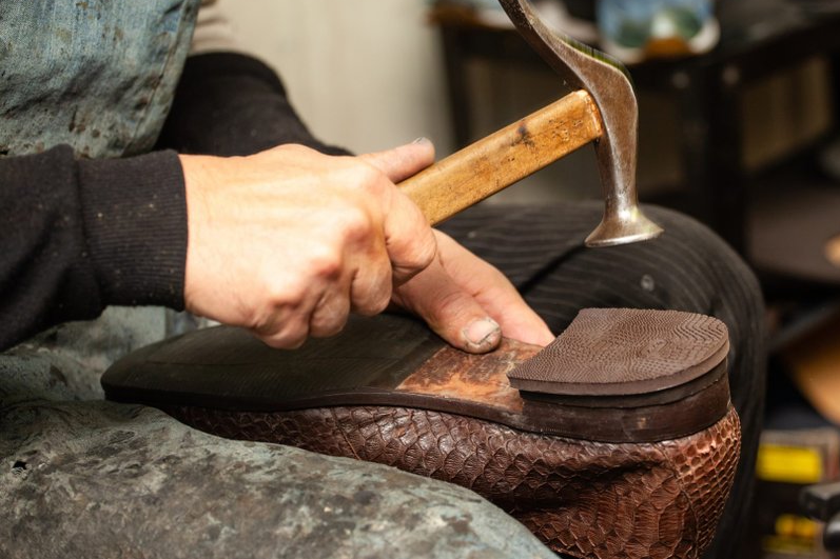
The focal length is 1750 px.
Question: Which object is bigger overall: the brown rubber heel pad or the shoe sole?
Answer: shoe sole

Question: How long would a straight line from the brown rubber heel pad seen at (625, 353) to the metal hammer head seen at (603, 96) be? I need it in inches. Leave out the unit.
Answer: 5.4

